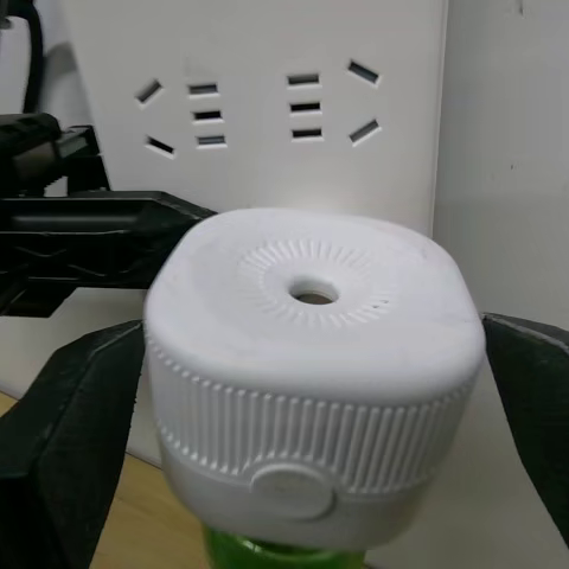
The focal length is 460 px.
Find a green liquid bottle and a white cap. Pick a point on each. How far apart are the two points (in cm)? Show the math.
Green liquid bottle: pixel (234, 545), depth ~ 9.8 cm
White cap: pixel (307, 415), depth ~ 6.5 cm
Difference in the image plane ~ 4.0 cm
Depth difference = 9.8 - 6.5 = 3.3 cm
Straight-line distance = sqrt(difference in the image plane**2 + depth difference**2) = sqrt(4.0**2 + 3.3**2) = 5.2 cm
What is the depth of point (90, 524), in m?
0.070
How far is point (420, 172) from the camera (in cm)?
12.1
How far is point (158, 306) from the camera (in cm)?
7.9
